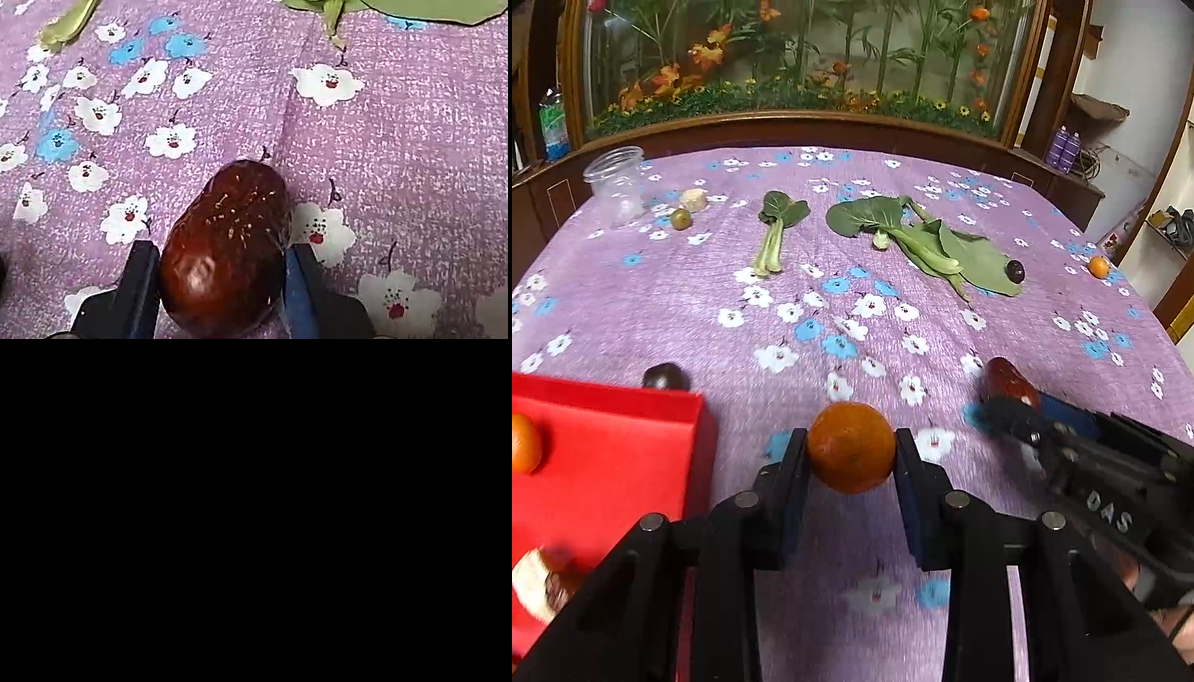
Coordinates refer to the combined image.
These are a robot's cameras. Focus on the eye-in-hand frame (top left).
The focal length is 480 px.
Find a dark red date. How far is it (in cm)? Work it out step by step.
Location: (225, 231)
Opposite edges: (165, 241), (284, 257)
Size in pixels = sqrt((284 - 165)^2 + (257 - 241)^2) = 120 px
Real size ≈ 3.0 cm
Distance from the camera = focal length * real size / size in pixels = 480 * 3.0 / 120 = 12.0 cm
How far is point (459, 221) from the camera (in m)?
0.13
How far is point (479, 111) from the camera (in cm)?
15.6
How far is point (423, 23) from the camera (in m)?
0.20
